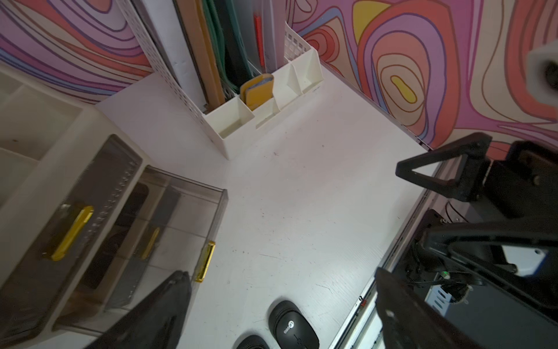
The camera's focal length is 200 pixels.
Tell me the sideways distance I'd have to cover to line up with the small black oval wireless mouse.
right: 0.9 in
